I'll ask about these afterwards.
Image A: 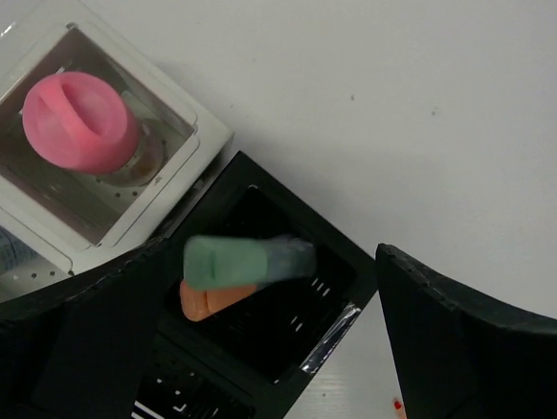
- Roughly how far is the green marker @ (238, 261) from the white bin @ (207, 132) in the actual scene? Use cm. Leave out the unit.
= 6
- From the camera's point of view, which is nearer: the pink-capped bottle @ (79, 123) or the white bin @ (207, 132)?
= pink-capped bottle
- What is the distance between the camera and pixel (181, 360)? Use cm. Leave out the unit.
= 19
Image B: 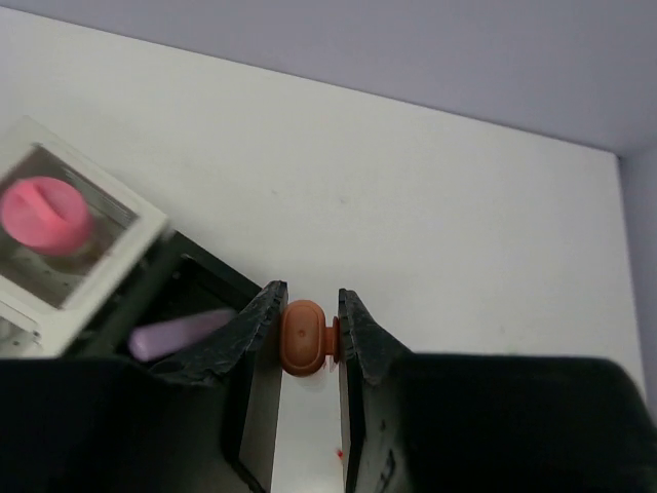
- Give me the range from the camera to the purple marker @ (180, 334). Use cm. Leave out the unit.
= 27
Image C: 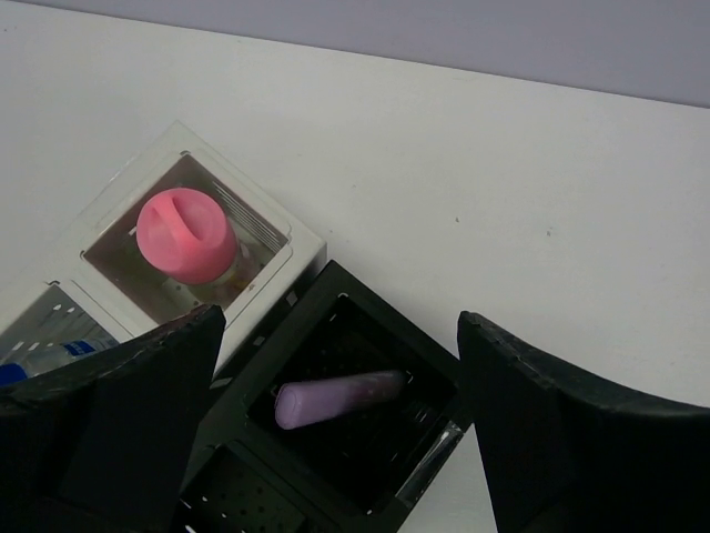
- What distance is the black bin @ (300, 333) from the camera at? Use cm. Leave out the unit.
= 22
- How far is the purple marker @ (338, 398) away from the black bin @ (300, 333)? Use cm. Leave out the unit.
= 5
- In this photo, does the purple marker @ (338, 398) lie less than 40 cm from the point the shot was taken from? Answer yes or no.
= yes
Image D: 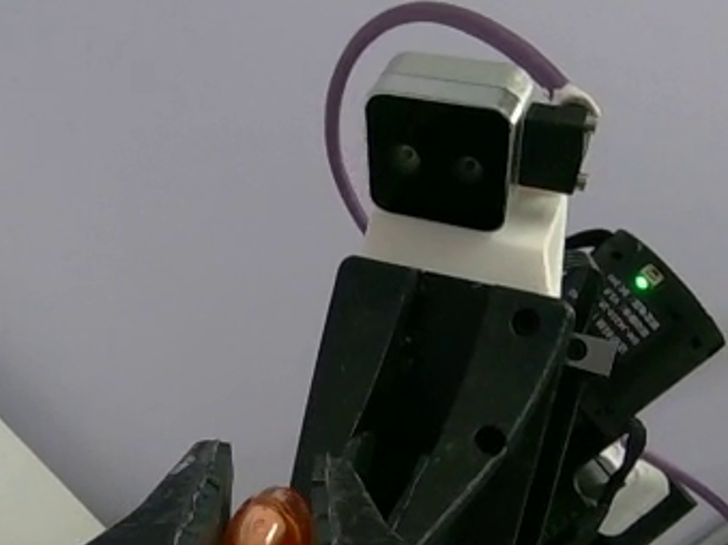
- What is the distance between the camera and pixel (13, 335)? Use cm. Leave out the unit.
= 77
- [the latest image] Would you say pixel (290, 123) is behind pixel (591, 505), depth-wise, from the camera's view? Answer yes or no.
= yes
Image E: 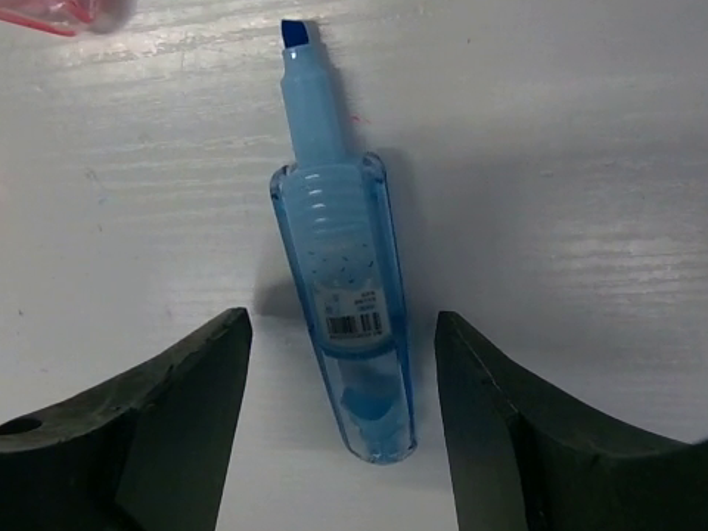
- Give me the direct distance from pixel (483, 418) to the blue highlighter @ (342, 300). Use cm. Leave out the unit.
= 5
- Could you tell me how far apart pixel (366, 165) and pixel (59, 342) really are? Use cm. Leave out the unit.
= 11
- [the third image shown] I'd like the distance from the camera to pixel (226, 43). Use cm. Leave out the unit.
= 39
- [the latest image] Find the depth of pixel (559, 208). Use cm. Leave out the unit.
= 13
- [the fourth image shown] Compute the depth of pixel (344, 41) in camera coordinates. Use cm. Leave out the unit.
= 73
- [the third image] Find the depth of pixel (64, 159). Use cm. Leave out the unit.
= 36
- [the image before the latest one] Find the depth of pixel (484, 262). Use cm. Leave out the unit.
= 25
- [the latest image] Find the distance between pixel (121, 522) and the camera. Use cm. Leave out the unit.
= 8
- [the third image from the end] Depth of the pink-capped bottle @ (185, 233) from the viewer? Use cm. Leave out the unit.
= 19
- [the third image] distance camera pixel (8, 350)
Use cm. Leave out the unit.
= 21
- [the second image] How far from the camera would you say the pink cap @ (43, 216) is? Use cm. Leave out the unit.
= 22
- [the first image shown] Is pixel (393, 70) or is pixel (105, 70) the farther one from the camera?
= pixel (393, 70)
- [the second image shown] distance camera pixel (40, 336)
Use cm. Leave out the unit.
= 23
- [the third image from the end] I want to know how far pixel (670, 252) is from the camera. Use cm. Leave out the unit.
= 38
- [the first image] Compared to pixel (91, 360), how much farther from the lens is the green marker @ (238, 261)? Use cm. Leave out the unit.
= 9
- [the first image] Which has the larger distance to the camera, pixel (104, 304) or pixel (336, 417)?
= pixel (336, 417)
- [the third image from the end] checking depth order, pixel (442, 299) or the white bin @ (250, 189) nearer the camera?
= white bin @ (250, 189)
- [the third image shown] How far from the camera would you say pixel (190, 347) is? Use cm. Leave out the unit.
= 12
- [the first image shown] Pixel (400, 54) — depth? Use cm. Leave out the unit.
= 34
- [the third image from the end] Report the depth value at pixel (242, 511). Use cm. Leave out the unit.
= 30
